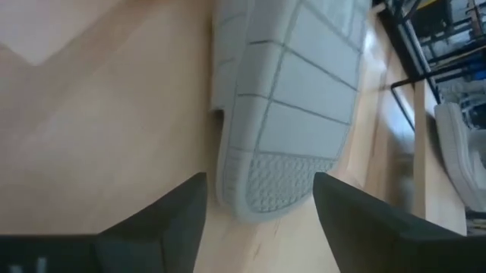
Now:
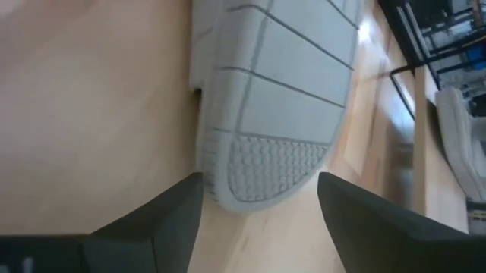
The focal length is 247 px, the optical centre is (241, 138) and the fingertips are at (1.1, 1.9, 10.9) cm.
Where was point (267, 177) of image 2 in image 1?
[279, 190]
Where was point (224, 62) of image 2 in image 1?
[246, 89]
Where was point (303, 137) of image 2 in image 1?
[312, 153]
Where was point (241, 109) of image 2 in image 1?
[260, 131]
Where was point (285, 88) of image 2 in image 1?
[298, 110]
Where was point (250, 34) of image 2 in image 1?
[269, 65]
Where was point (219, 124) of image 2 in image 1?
[241, 145]
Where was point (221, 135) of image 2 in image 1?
[243, 154]
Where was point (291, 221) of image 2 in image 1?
[297, 230]
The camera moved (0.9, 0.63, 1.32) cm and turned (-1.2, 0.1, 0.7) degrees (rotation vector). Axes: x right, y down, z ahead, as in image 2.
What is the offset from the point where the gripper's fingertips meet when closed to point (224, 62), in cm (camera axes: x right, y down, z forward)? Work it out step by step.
Same point in image 1: (246, 89)
Lens distortion: small
Without the rotation = (246, 89) rotated by (1.2, -0.1, -0.7) degrees = (245, 84)
Disparity in y = 84 - 62 = 22 px
Pixels from centre = 84 - 138 = -54 px
Depth = (focal length · move down - pixels from centre · move ahead) / disparity = (247 · 0.63 - (-54) · 1.32) / 22 = (155.61 - (-71.28)) / 22 = 226.89 / 22 = 10.3 cm
Right of the camera = (x - centre x) · depth / focal length = (224 - 241) · 10.3 / 247 = -0.7 cm
Down from the camera = (y - centre y) · depth / focal length = (62 - 138) · 10.3 / 247 = -3.2 cm
From the fingertips = (right, down, depth) - fingertips = (-0.7, -3.2, 10.3) - (1.1, 1.9, 10.9) = (-1.8, -5.1, -0.6) cm
Is that point where the fingertips would close? no
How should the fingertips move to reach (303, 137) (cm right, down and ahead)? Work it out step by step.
Same point in image 1: (312, 153)
Lens distortion: small
Without the rotation = (312, 153) rotated by (1.2, -0.1, -0.7) degrees = (312, 147)
Disparity in y = 147 - 137 = 10 px
Pixels from centre = 147 - 138 = 9 px
Depth = (focal length · move down - pixels from centre · move ahead) / disparity = (247 · 0.63 - 9 · 1.32) / 10 = (155.61 - 11.88) / 10 = 143.73 / 10 = 14.4 cm
Right of the camera = (x - centre x) · depth / focal length = (303 - 241) · 14.4 / 247 = 3.6 cm
Down from the camera = (y - centre y) · depth / focal length = (137 - 138) · 14.4 / 247 = -0.1 cm
From the fingertips = (right, down, depth) - fingertips = (3.6, -0.1, 14.4) - (1.1, 1.9, 10.9) = (2.5, -2.0, 3.5) cm
Is that point where the fingertips would close? no
